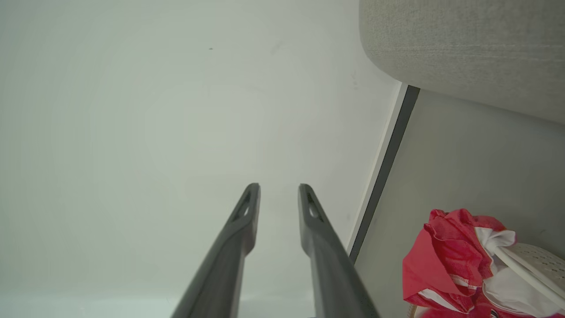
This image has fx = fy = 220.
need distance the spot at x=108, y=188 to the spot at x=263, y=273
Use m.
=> Approx. 0.676 m.
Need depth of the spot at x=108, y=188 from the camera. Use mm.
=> Approx. 680 mm.
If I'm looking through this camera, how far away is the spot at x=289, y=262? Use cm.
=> Approx. 93.7 cm.
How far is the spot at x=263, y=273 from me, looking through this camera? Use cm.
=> Approx. 96.0 cm.
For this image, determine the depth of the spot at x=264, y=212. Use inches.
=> Approx. 31.1 in.
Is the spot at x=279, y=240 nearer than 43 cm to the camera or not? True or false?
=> False.
